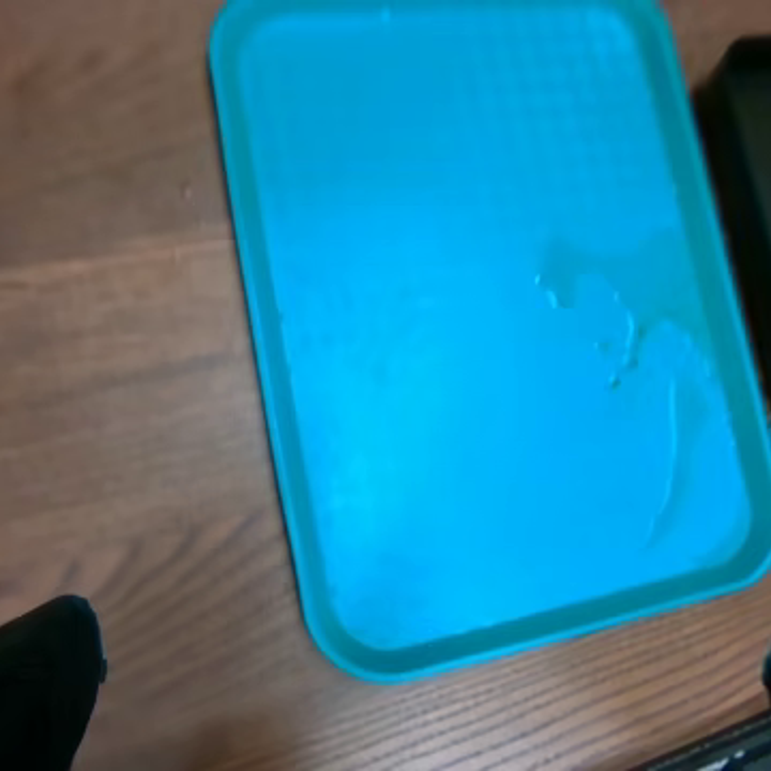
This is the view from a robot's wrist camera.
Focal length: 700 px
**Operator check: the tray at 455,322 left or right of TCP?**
Right.

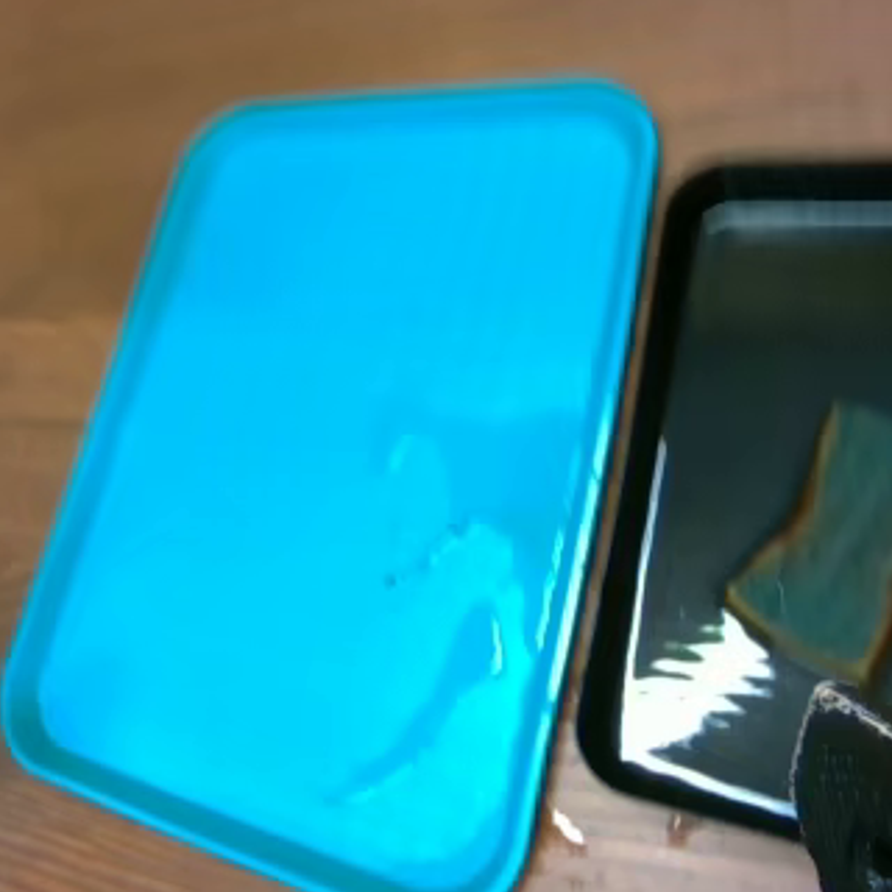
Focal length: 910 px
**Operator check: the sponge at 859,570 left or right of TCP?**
Right.

